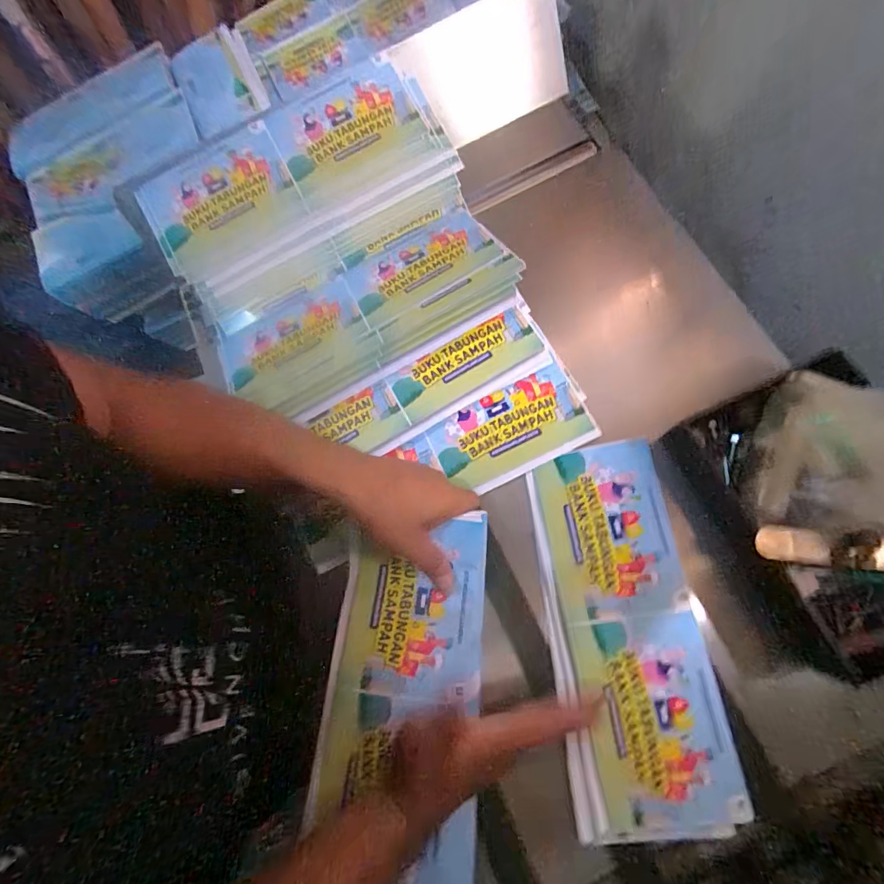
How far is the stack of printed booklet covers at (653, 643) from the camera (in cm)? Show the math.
Edges: (605, 442), (671, 841)
Actual span: about 35.4 cm
Span in the image = sqrt((671 - 605)^2 + (841 - 442)^2) = 404 px
Focal length: about 430 px
Depth = focal length * actual span / span in the image = 430 * 35.4 / 404 = 37.7 cm
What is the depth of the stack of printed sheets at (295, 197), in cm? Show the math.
Edges: (171, 265), (432, 113)
Actual span: about 34.2 cm
Span in the image = sqrt((432 - 171)^2 + (265 - 113)^2) = 302 px
Depth = focal length * actual span / span in the image = 430 * 34.2 / 302 = 48.7 cm
